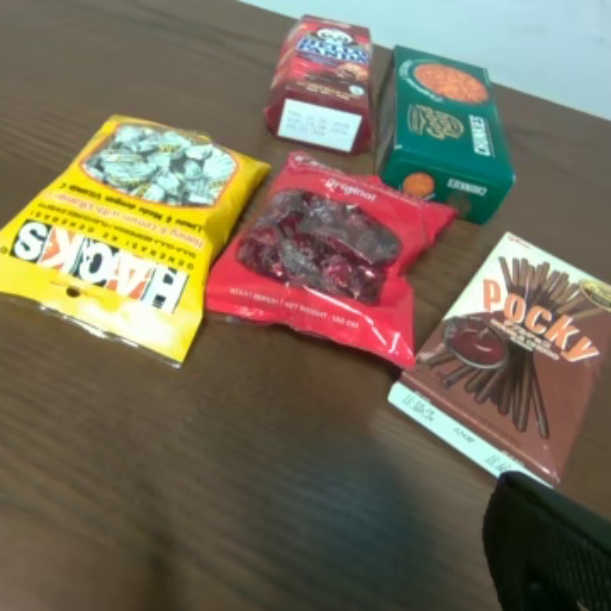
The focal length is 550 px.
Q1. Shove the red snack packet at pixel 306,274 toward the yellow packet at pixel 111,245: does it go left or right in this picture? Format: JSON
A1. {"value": "left"}

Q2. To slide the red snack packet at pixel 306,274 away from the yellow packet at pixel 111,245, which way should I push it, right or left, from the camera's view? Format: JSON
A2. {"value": "right"}

